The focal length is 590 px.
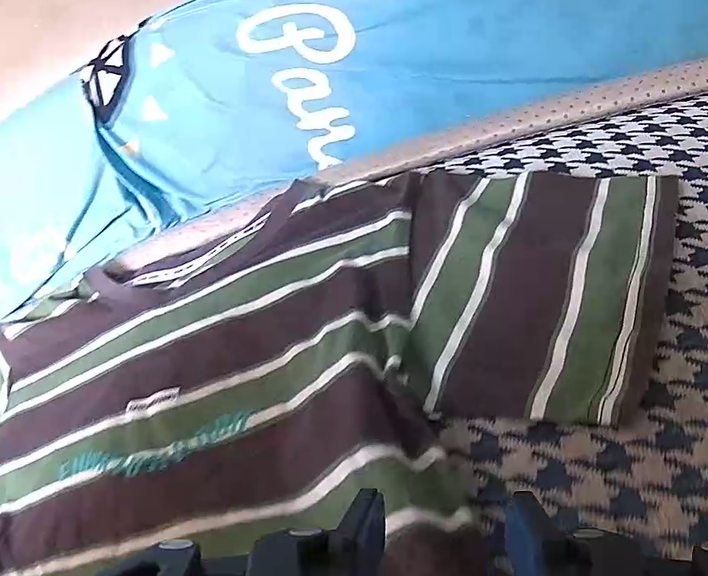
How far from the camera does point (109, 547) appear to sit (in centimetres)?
26.2

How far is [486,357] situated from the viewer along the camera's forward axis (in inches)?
10.15

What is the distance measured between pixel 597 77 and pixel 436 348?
0.271 meters

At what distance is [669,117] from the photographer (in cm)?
35.8

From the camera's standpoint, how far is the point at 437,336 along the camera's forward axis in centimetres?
27.8

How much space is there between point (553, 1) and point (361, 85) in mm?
157

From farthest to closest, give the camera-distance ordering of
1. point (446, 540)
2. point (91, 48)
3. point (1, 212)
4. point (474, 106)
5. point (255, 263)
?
point (91, 48) → point (1, 212) → point (474, 106) → point (255, 263) → point (446, 540)

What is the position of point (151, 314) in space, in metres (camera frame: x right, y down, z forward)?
(-0.140, 0.015, 0.392)

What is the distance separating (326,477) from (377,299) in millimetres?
103

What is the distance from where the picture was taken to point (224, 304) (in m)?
0.362

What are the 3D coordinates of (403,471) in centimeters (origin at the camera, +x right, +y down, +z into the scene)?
(1.8, 6.8, 21.3)

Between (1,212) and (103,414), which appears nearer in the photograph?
(103,414)

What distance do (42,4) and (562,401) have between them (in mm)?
1198

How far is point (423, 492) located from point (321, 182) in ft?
0.890

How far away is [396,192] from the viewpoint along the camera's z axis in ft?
1.210

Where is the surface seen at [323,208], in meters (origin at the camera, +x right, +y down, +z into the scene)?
(-0.020, -0.052, 0.390)

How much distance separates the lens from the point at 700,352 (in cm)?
21.8

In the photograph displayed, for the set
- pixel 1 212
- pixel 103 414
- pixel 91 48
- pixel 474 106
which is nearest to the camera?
pixel 103 414

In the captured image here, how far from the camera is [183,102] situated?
17.37 inches

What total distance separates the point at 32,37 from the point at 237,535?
1115 mm

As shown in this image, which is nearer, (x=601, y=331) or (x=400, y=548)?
(x=400, y=548)

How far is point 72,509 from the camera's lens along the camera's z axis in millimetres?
291
